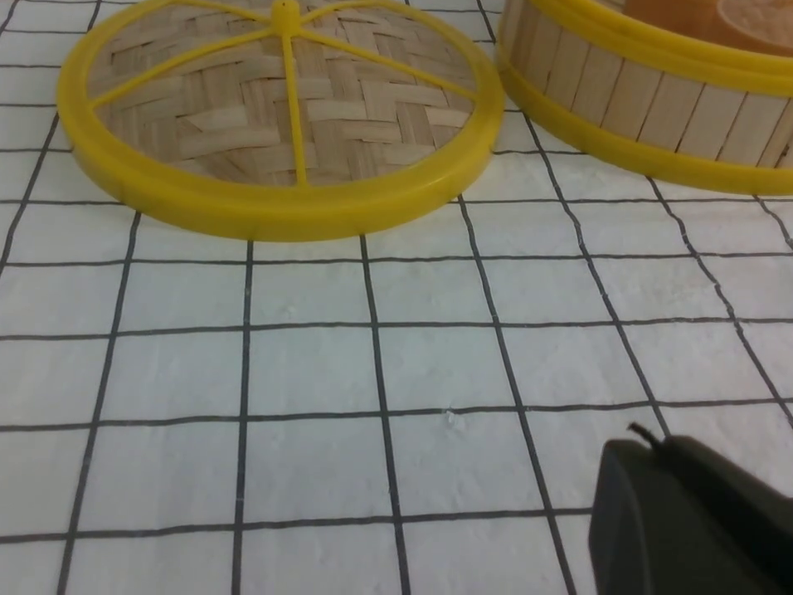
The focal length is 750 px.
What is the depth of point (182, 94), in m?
0.338
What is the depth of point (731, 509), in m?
0.095
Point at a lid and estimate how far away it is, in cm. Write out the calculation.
Location: (289, 99)
Opposite edges: (63, 118), (500, 118)
Size in pixels = 500 - 63 = 437 px
Physical size ~ 20.3 cm
Distance from the camera = focal length * physical size / size in pixels = 750 * 20.3 / 437 = 34.8 cm
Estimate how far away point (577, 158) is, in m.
0.373
